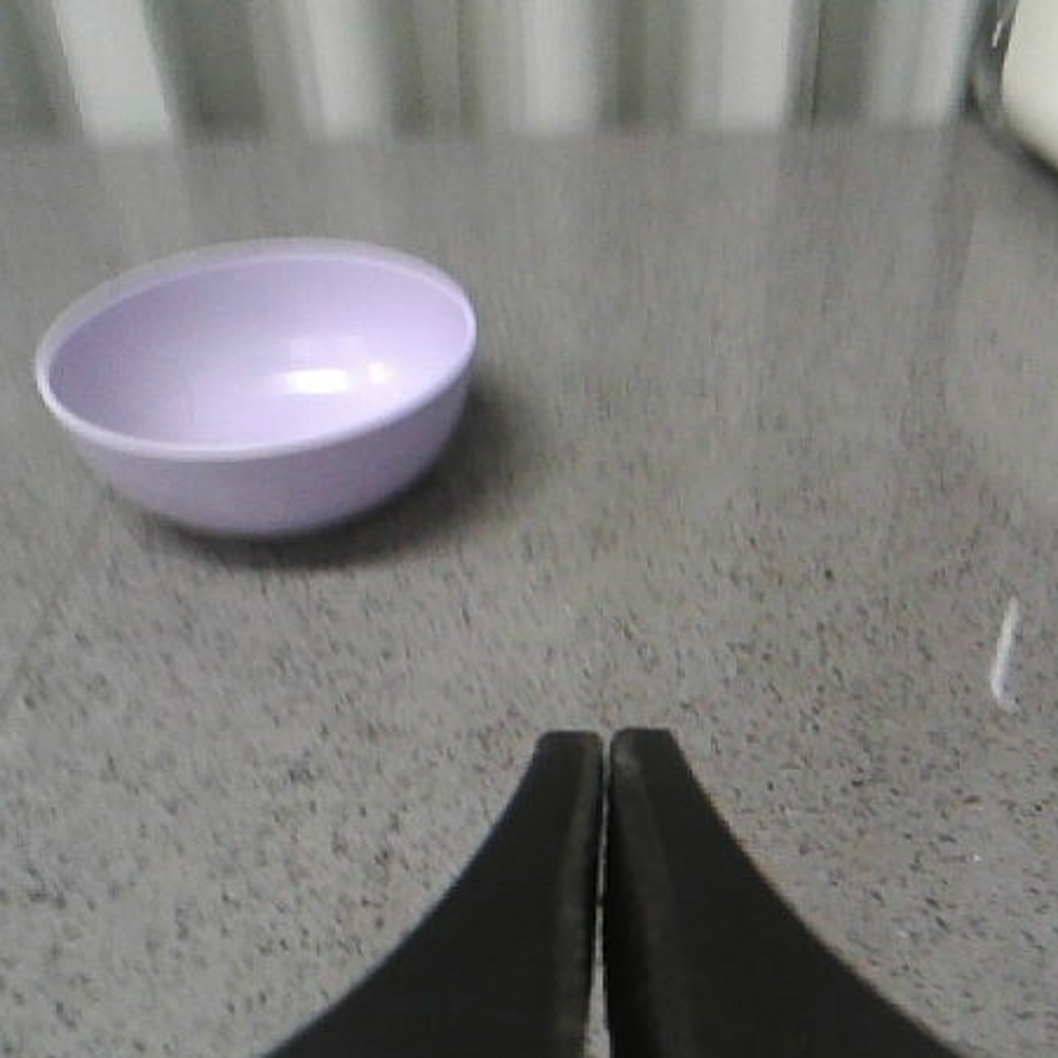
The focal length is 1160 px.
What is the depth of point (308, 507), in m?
0.344
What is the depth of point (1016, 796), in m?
0.294
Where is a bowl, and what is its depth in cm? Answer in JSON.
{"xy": [259, 388], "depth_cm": 41.3}
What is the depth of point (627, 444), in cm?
41.3
